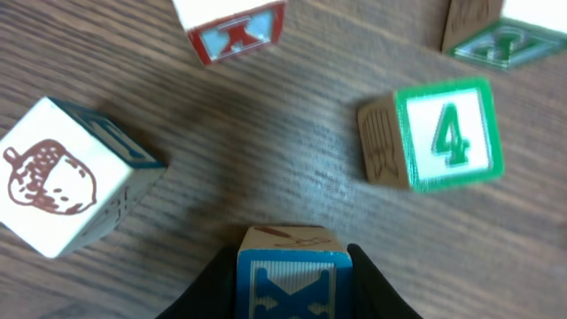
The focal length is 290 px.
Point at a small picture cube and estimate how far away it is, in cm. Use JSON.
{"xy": [294, 268], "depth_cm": 7.6}
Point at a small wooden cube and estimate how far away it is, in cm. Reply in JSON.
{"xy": [502, 34], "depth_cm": 9.2}
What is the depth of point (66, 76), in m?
0.102
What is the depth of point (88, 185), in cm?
7.3
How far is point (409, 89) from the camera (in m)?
0.080
